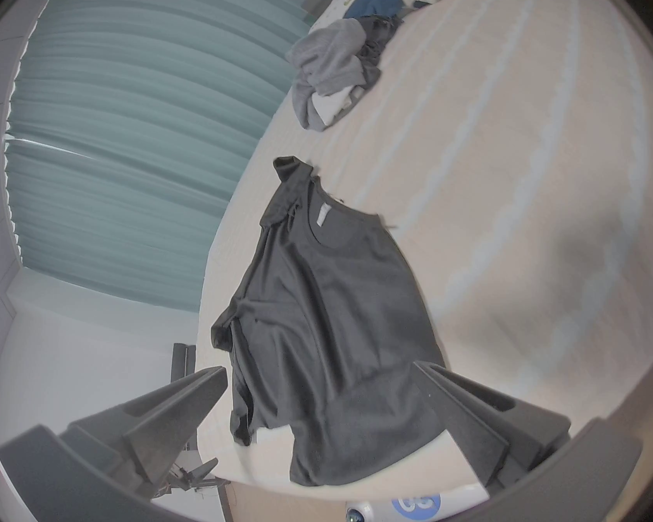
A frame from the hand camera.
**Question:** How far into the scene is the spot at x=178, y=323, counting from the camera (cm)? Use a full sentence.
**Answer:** The spot at x=178, y=323 is at a depth of 207.5 cm.

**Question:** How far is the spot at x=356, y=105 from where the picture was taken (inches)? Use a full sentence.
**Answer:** In this image, the depth of the spot at x=356, y=105 is roughly 11.7 in.

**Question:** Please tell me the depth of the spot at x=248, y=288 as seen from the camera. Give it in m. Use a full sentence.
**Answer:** The camera is separated from the spot at x=248, y=288 by 0.435 m.

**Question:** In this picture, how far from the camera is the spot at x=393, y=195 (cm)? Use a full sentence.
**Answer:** The spot at x=393, y=195 sits 19.7 cm from the camera.

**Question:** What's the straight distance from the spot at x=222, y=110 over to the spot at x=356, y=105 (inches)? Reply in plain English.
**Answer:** Straight-line distance, the spot at x=222, y=110 to the spot at x=356, y=105: 53.3 in.

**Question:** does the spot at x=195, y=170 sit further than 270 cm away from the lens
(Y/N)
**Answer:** N

